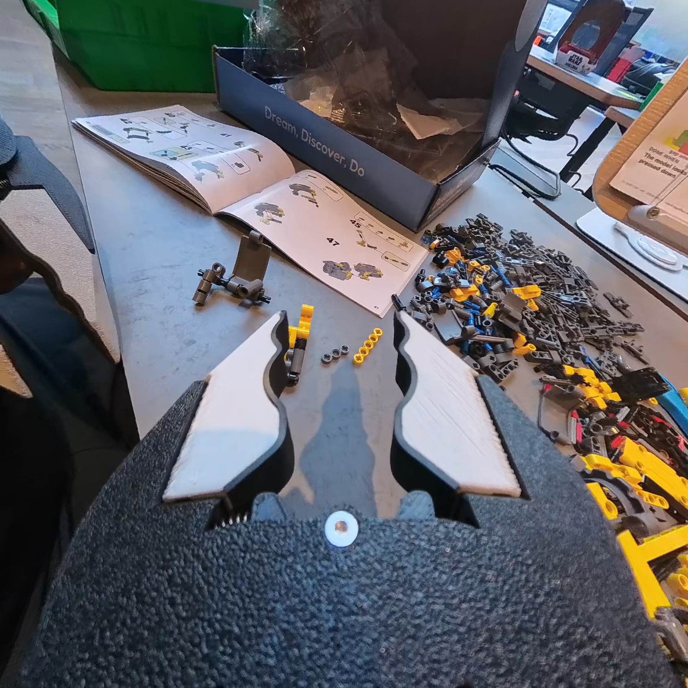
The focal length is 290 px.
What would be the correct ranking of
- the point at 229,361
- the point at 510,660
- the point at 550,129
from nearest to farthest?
the point at 510,660 < the point at 229,361 < the point at 550,129

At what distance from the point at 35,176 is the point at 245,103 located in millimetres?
291

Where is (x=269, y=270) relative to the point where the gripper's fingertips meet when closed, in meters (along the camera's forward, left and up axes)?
(0.092, 0.063, 0.048)

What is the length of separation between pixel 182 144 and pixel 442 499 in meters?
0.379

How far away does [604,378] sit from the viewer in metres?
0.258

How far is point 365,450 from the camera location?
0.178 m

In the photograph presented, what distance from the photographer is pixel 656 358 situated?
0.306 m

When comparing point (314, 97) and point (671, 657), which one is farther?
point (314, 97)

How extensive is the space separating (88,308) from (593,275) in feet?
1.702

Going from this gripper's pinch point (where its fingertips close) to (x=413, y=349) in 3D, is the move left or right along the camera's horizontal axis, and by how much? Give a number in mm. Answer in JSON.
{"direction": "right", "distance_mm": 26}

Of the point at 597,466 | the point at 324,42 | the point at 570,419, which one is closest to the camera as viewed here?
the point at 597,466

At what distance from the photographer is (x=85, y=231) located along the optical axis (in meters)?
0.166

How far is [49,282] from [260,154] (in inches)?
9.41

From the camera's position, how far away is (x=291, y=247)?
0.256 m

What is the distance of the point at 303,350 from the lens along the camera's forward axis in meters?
0.191

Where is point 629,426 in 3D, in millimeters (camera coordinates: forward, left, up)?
(239, -236, -69)

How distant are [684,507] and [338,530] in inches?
11.29

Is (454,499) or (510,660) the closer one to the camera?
(510,660)

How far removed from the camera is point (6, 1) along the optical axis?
2.193 m

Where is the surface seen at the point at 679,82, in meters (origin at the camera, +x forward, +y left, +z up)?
(0.314, -0.365, 0.285)

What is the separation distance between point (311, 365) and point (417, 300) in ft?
0.394

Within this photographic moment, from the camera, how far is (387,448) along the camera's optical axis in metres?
0.181

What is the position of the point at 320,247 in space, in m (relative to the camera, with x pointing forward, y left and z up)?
(0.271, 0.022, 0.091)

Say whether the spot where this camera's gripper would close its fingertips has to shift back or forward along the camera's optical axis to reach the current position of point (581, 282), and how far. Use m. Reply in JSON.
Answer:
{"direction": "forward", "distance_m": 0.189}

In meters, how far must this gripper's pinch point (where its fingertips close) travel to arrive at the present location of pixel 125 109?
0.400

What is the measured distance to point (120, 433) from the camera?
0.261 m

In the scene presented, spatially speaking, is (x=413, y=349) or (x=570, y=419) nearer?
(x=413, y=349)
